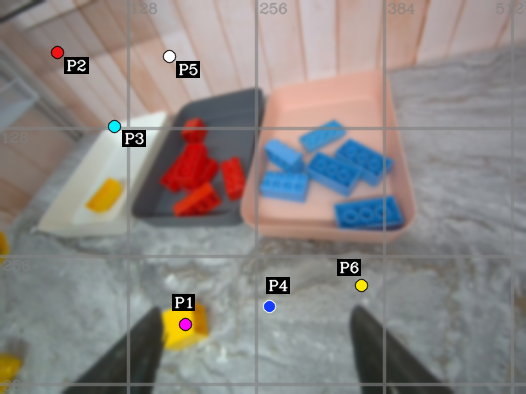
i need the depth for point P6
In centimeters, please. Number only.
23.2

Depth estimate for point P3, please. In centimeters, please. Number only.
51.7

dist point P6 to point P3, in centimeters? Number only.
59.3

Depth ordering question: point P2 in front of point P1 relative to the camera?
no

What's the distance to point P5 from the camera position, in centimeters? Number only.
47.7

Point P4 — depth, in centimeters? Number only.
24.4

